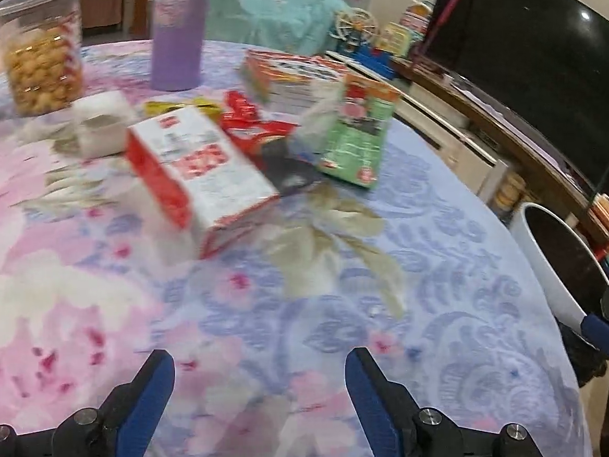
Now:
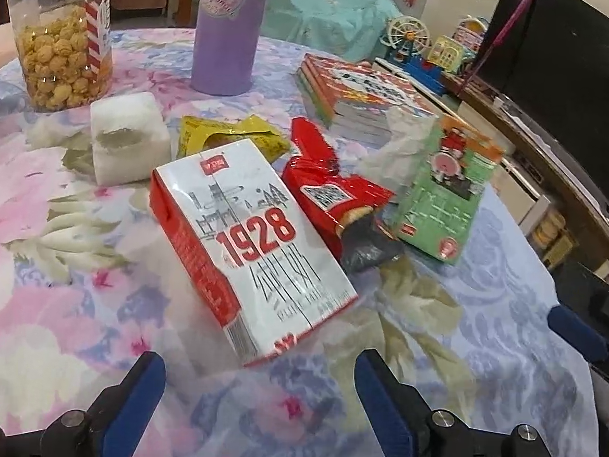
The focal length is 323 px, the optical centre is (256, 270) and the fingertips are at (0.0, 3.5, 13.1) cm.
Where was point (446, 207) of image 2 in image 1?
[359, 144]
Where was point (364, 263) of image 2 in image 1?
[292, 189]
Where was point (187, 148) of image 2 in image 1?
[150, 116]
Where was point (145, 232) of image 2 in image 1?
[124, 183]
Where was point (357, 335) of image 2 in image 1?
[289, 234]
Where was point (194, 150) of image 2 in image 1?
[155, 115]
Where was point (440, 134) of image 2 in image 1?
[344, 88]
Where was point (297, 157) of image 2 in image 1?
[230, 113]
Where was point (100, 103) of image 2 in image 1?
[79, 100]
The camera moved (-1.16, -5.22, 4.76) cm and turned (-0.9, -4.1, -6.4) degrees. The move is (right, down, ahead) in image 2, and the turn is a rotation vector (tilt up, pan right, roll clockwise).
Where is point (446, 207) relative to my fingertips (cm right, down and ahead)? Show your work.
Same point in image 1: (359, 144)
Lens distortion: too large to triangulate
Estimated depth ≈ 16.8 cm
Right of the camera ≈ 11.5 cm
Down from the camera ≈ -3.8 cm
Offset = (right, down, depth) − fingertips = (11.5, -3.8, 16.8) − (0.0, 3.5, 13.1) = (11.5, -7.3, 3.7) cm
If I closed now, would that point be between the fingertips? no
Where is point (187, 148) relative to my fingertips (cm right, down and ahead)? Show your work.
Same point in image 1: (150, 116)
Lens distortion: too large to triangulate
Estimated depth ≈ 16.4 cm
Right of the camera ≈ -3.8 cm
Down from the camera ≈ -6.6 cm
Offset = (right, down, depth) − fingertips = (-3.8, -6.6, 16.4) − (0.0, 3.5, 13.1) = (-3.8, -10.1, 3.3) cm
If I closed now, would that point be between the fingertips? no
